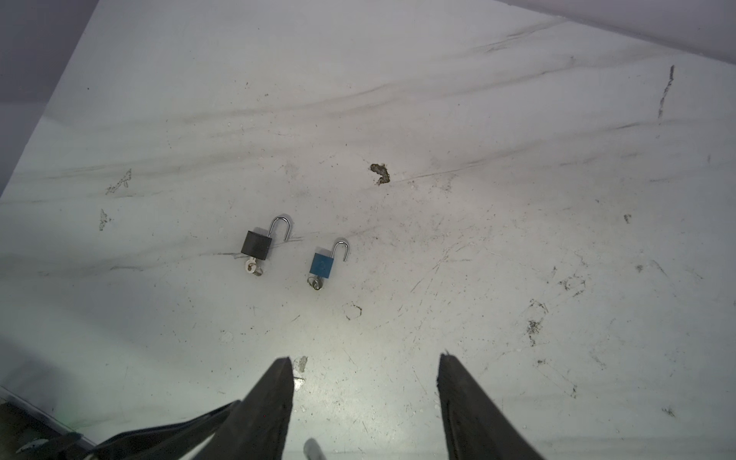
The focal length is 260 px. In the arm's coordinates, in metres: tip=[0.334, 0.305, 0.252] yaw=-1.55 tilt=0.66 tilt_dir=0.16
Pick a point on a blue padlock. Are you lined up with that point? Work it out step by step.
Blue padlock: pixel (320, 269)
Spot straight below the gripper: (380, 302)
Gap right in the picture ~ -0.073 m
Gap up in the picture ~ 0.039 m
Picture right, in the arm's axes = (cos(yaw), sin(yaw)) = (cos(-1.55), sin(-1.55)) = (0.021, -1.000)
Picture up, in the arm's axes = (-sin(yaw), cos(yaw)) = (1.000, 0.021)
Move = gap right * picture right + gap up * picture up = -0.073 * (0.021, -1.000) + 0.039 * (1.000, 0.021) = (0.037, 0.074) m
Target = tip + move = (0.334, 0.305) + (0.037, 0.074) = (0.371, 0.379) m
Distance to move = sqrt(0.037**2 + 0.074**2) = 0.083 m
Lined up (within 0.02 m)? 0.083 >= 0.02, so no
